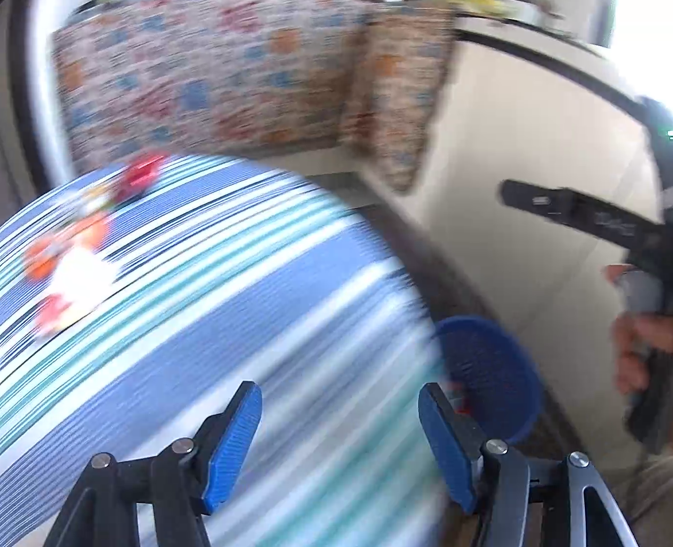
- Is the spot at [366, 53] or is the blue striped cloth at [226, 281] the farther one from the camera? If something is missing from the image, reply "none".
- I think the spot at [366, 53].
- I need to know: is the spot at [466, 400] nearer the camera than the spot at [258, 147] is?
- Yes.
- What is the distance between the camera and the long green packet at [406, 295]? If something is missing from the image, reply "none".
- none
- From the camera, how far is the spot at [298, 356]?
- It's roughly 198 mm from the lens.
